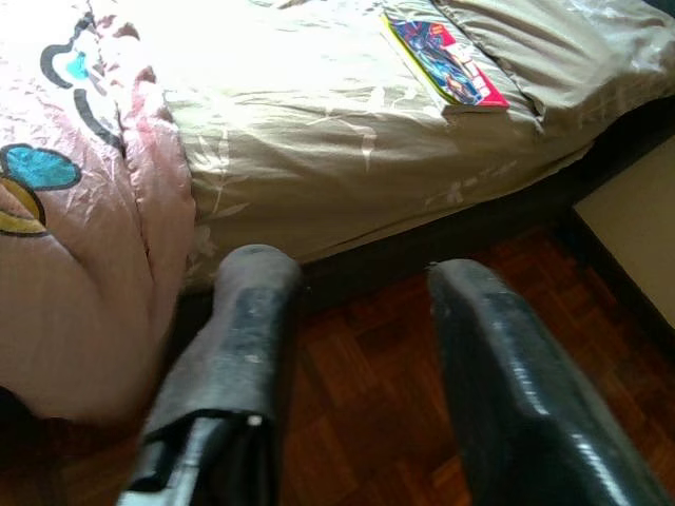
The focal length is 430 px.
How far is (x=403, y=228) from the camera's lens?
73.6cm

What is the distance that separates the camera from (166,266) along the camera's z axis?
441mm

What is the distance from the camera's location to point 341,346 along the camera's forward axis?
0.882 metres

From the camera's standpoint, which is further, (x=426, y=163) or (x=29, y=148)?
(x=426, y=163)

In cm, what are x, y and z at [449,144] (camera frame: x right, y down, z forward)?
(17.9, -15.8, 64.9)

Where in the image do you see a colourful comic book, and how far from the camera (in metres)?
(444, 60), 0.689 metres

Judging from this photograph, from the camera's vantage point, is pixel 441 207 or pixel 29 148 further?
pixel 441 207

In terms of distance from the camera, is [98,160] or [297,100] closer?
[98,160]

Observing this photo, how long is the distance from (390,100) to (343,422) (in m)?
0.598

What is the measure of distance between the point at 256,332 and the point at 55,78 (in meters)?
0.429

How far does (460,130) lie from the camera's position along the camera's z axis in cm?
65.5

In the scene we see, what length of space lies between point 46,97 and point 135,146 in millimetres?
80

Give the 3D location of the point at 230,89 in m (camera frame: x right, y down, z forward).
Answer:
(-0.118, -0.180, 0.479)

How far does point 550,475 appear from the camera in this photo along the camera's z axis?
0.204ft

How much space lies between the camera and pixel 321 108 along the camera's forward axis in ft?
1.723

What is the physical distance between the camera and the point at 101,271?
38.4 cm

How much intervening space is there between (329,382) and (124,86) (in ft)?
2.092

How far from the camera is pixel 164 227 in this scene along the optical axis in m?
0.410
